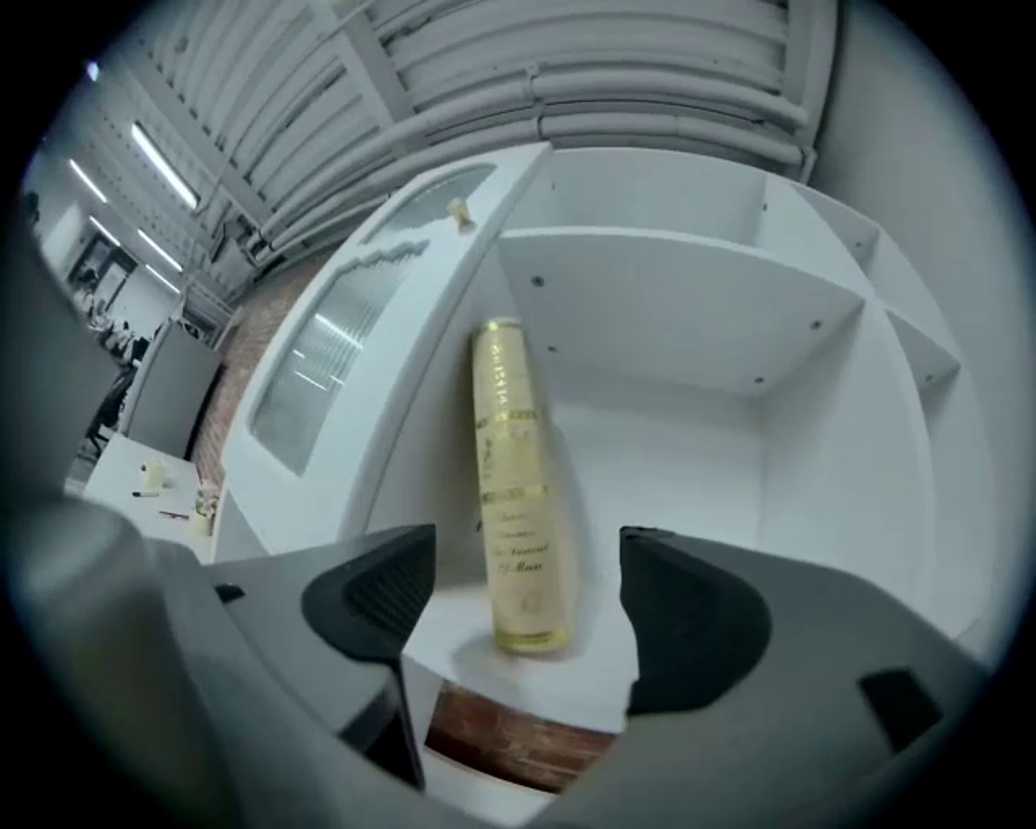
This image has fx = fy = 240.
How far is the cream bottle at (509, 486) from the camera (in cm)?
15.0
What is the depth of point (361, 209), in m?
1.038
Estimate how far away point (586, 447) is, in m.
0.349
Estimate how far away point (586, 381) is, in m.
0.385
